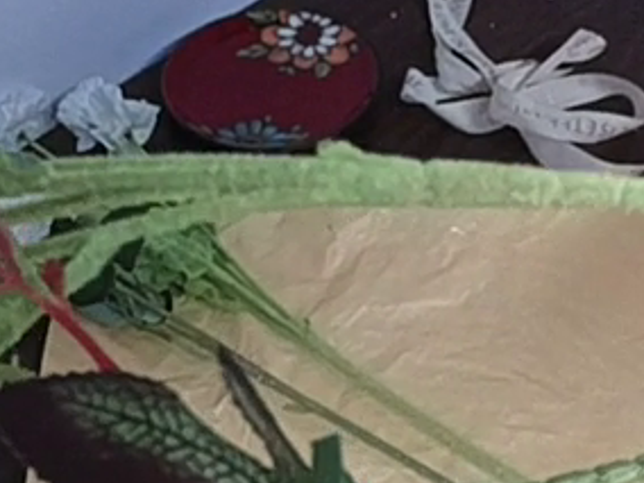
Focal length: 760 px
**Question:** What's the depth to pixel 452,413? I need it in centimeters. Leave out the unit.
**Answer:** 39.0

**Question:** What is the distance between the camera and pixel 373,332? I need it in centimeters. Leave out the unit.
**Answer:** 42.1

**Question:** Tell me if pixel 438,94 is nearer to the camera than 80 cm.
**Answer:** yes

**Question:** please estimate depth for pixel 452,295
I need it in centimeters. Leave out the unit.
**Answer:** 43.4

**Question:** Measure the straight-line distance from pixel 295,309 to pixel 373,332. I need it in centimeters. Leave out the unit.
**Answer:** 4.6

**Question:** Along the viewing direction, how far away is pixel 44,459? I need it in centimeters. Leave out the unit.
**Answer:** 9.5

